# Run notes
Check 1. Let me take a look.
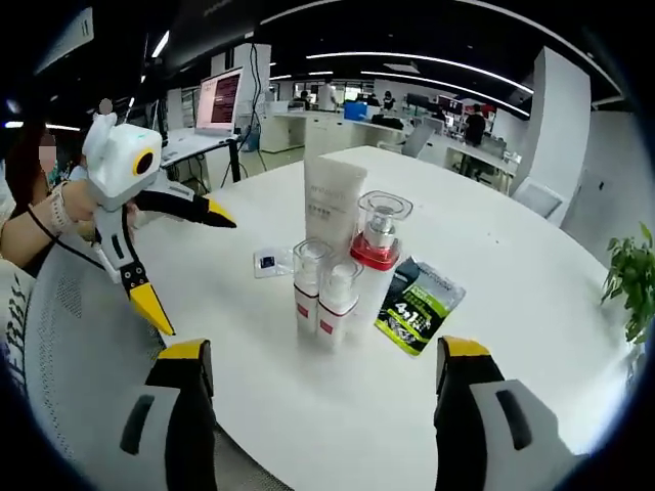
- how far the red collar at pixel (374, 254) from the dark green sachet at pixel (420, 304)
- About 16.1cm.
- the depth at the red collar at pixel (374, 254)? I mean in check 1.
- About 16.4cm.
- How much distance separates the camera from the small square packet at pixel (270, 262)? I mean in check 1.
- About 33.4cm.
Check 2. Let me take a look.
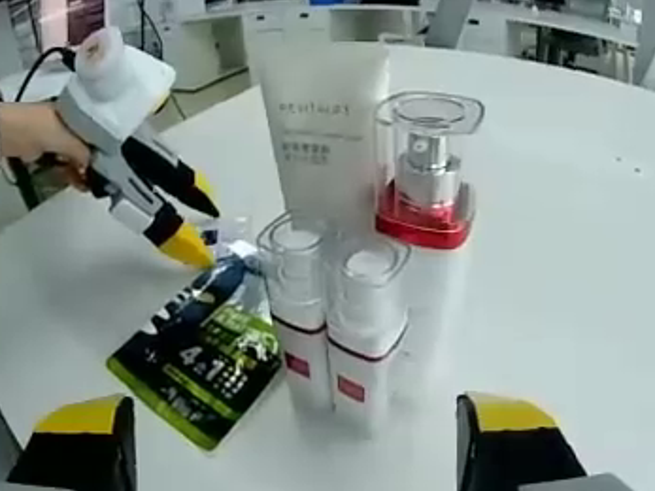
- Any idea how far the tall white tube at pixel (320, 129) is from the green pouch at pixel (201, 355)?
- About 17.5cm.
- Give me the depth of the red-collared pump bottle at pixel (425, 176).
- About 14.1cm.
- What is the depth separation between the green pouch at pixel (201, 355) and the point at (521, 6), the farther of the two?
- About 225.7cm.
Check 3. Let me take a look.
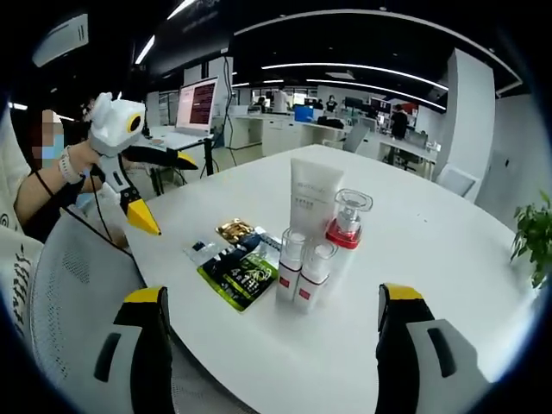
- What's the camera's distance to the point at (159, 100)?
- About 364.6cm.
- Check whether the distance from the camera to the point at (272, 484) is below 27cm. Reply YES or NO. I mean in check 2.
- YES.
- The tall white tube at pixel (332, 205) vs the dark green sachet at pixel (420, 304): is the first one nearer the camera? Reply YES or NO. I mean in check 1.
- YES.
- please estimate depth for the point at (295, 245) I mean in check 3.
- About 18.4cm.
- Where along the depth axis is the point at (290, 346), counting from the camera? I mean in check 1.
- About 22.6cm.
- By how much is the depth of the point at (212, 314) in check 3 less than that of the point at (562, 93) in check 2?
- 43.8cm.
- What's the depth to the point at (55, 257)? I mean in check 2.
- About 35.6cm.
